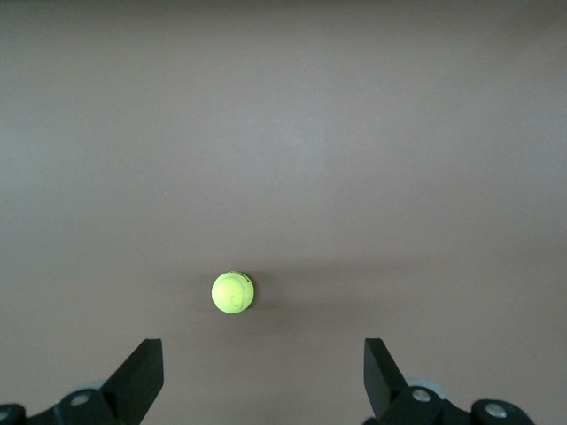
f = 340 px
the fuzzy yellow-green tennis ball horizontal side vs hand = left
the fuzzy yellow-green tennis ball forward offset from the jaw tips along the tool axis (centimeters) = 34.9
